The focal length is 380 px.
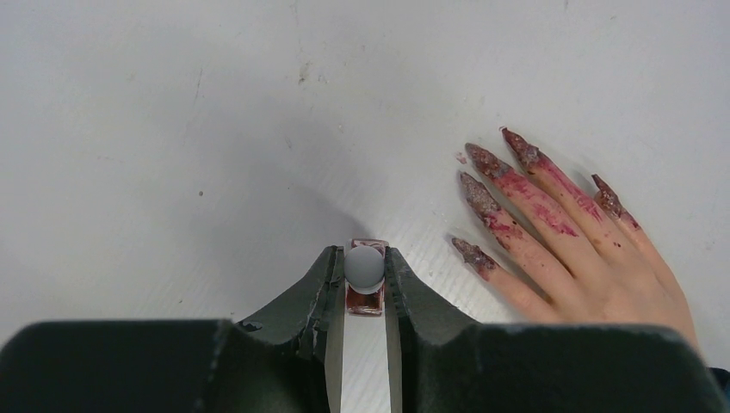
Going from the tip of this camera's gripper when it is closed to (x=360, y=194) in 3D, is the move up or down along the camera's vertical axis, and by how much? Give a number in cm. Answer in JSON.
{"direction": "up", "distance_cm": 2.7}

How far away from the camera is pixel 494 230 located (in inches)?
7.94

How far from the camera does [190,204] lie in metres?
0.206

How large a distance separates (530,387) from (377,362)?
0.196 metres

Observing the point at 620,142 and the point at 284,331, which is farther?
the point at 620,142

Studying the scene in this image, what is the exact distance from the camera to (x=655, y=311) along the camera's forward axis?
0.618 ft

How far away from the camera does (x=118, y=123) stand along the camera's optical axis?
20.4 centimetres

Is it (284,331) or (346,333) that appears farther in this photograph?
(346,333)

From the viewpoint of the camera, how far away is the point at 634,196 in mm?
228

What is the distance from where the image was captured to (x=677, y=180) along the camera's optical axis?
231 millimetres

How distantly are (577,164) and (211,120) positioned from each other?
216 mm

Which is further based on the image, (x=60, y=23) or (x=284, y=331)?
(x=60, y=23)

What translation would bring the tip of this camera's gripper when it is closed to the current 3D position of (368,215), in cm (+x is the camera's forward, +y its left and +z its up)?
(6.5, -0.1, 1.5)

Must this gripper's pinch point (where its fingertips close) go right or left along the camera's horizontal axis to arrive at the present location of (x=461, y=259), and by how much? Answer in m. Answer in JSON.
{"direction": "right", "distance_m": 0.055}

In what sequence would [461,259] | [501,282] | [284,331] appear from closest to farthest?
[284,331] → [501,282] → [461,259]

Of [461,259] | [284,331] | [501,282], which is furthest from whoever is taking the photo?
[461,259]

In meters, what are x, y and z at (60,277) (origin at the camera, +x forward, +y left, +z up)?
(0.200, 0.168, -0.037)

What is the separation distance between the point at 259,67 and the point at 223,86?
23 mm

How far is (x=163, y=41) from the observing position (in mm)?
207

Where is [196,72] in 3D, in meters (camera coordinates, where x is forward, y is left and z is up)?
(0.208, 0.097, 0.077)

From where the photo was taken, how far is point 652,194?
229 millimetres

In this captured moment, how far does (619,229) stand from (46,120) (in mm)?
323

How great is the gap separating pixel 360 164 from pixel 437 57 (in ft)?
0.259

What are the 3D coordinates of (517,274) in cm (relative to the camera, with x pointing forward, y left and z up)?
(20.9, -8.3, -3.6)

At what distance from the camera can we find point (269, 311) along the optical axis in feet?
0.271

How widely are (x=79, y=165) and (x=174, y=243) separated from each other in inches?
2.61

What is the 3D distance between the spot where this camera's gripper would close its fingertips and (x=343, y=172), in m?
0.077
